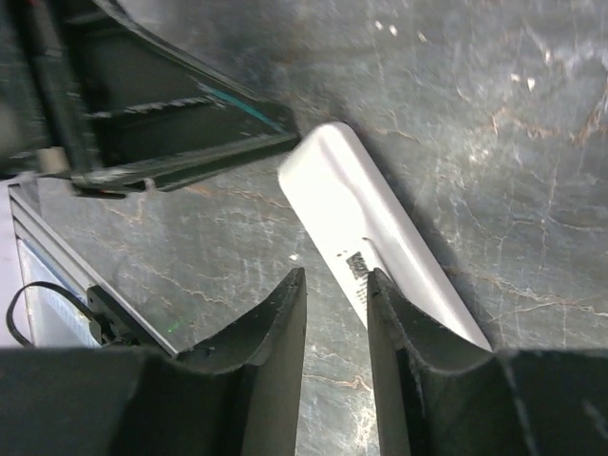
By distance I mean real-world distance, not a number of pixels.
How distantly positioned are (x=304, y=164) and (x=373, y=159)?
3.3cm

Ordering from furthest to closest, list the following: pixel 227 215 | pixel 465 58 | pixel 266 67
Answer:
pixel 227 215 > pixel 266 67 > pixel 465 58

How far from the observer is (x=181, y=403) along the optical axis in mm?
43

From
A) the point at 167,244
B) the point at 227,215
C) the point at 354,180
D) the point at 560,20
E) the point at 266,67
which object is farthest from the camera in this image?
the point at 167,244

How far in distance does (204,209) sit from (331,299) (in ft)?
0.375

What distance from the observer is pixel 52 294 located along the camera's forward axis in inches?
21.33

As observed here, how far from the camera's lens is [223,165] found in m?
0.213

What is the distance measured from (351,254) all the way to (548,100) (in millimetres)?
100

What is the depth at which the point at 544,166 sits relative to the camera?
0.472 ft

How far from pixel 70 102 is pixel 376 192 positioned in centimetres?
12.3

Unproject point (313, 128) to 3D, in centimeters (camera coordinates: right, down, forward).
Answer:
(0.5, -5.1, 21.0)

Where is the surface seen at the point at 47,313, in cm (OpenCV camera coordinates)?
(-34.4, 11.4, 58.1)

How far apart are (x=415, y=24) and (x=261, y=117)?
0.242 ft

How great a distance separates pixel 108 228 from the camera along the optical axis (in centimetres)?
39.8

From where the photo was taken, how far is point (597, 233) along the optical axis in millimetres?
138

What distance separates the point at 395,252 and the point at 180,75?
11.6cm

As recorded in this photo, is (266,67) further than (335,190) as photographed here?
Yes

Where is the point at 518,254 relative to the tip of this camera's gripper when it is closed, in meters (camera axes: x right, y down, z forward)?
(0.074, -0.007, 0.009)

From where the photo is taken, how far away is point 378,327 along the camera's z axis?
10.2 centimetres

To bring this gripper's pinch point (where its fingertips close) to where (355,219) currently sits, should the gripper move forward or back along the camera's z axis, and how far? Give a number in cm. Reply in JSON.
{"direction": "forward", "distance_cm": 3.3}

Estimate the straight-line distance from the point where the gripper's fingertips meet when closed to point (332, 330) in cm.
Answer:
10.0

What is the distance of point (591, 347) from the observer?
0.148 meters

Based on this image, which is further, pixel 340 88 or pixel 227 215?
pixel 227 215

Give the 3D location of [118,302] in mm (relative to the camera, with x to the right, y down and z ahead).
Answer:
(-185, 75, 428)

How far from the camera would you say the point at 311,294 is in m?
0.243

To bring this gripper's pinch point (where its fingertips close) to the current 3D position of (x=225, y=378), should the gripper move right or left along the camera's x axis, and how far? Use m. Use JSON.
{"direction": "left", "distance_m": 0.020}

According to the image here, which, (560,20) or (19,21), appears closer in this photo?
(560,20)
